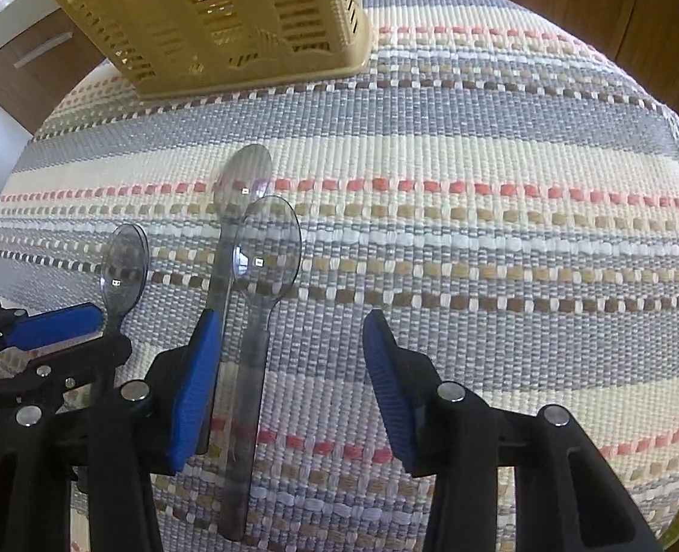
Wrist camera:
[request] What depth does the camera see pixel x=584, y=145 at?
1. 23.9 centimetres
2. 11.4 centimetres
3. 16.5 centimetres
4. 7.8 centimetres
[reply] 3
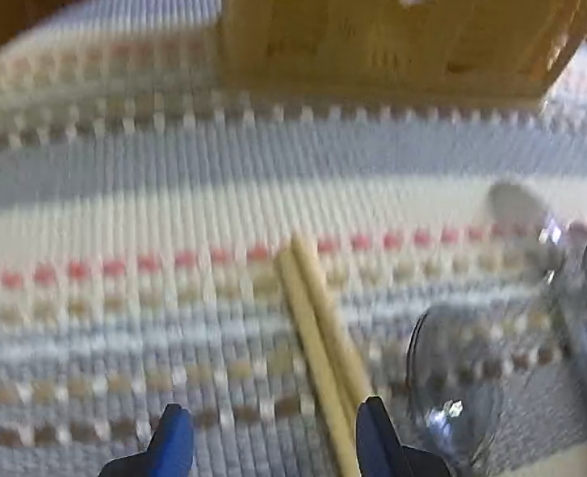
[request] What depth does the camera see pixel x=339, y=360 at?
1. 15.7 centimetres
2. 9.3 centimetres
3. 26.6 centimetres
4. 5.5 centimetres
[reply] 1
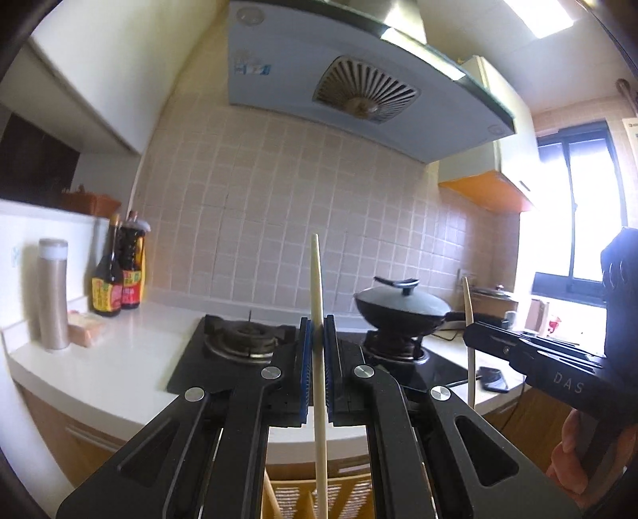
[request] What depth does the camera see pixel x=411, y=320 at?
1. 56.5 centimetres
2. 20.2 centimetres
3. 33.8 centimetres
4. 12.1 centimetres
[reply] 1
